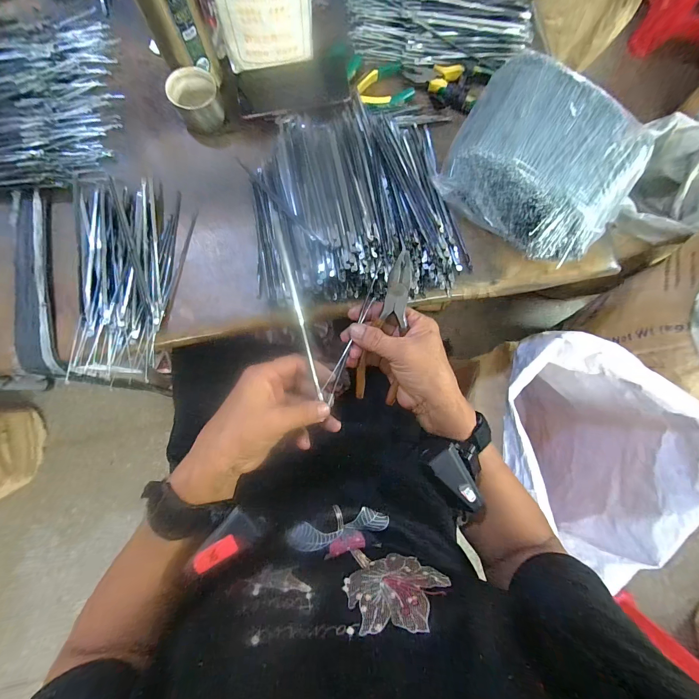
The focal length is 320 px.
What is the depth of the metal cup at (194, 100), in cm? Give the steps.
Edges: (194, 66), (195, 132)
Real size: about 8.9 cm
Size in the image = sqrt((195 - 194)^2 + (132 - 66)^2) = 66 px
Distance = focal length * real size / size in the image = 320 * 8.9 / 66 = 43.2 cm
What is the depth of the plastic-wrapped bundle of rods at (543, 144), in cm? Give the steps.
Edges: (591, 81), (495, 235)
Real size: about 23.0 cm
Size in the image = sqrt((591 - 495)^2 + (235 - 81)^2) = 181 px
Distance = focal length * real size / size in the image = 320 * 23.0 / 181 = 40.7 cm
